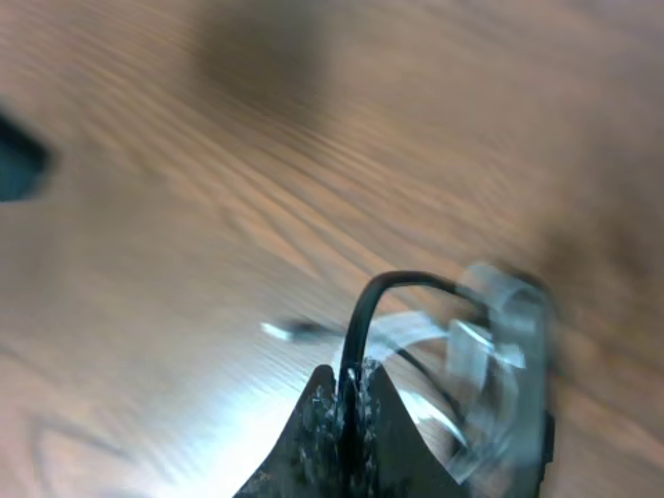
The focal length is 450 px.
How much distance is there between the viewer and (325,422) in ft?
0.232

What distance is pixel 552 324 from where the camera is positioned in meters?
0.255

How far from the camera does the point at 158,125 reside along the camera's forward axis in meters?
0.382

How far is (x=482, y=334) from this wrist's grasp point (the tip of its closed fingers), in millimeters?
193

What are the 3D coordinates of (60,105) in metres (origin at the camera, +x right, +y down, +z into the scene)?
(-0.260, -0.137, 0.429)

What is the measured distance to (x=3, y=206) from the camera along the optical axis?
42.9 cm

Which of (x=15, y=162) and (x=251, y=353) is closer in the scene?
(x=15, y=162)

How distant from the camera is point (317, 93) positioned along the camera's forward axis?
0.337 meters

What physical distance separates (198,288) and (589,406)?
0.265 m

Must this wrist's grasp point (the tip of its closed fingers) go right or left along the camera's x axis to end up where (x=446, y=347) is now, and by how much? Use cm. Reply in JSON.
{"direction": "right", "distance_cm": 6.8}

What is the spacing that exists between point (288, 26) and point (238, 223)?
16.4 centimetres

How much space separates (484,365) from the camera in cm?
26.2

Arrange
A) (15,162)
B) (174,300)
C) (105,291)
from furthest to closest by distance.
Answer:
(105,291) → (174,300) → (15,162)

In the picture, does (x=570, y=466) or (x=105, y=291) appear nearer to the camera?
(x=570, y=466)

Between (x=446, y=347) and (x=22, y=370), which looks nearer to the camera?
(x=446, y=347)

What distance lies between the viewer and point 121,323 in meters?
0.356

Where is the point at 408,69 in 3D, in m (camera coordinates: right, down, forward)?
(0.055, -0.127, 0.316)

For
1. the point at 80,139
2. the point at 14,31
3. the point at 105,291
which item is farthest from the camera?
the point at 14,31

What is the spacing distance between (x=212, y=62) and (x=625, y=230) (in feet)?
1.083

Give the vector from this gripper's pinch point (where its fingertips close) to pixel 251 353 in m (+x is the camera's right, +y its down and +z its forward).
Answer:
(-0.057, 0.038, 0.218)

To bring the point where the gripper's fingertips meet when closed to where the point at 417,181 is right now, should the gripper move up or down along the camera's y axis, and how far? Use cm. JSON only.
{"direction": "up", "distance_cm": 7.9}

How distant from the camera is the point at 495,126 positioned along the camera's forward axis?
0.288 m

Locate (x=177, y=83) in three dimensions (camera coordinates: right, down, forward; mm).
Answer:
(-132, -142, 385)

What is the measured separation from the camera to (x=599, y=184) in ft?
0.856

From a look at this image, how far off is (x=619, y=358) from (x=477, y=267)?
0.089 meters

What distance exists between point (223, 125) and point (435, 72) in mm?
168

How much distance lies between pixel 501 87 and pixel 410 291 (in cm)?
14.7
